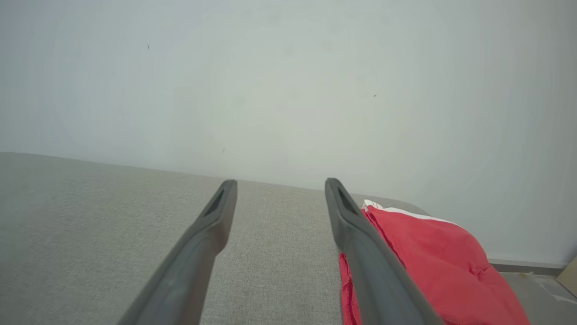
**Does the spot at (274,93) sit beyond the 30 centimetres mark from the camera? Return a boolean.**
True

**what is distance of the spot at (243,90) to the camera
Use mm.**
Its depth is about 554 millimetres.

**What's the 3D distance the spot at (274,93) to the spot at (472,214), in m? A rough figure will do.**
Roughly 0.72 metres in a straight line.

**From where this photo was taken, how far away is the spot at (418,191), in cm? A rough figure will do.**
That's 66 centimetres.

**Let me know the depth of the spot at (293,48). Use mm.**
Its depth is about 513 millimetres.

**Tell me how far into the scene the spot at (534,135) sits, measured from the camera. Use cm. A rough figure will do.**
Somewhere near 58 centimetres.

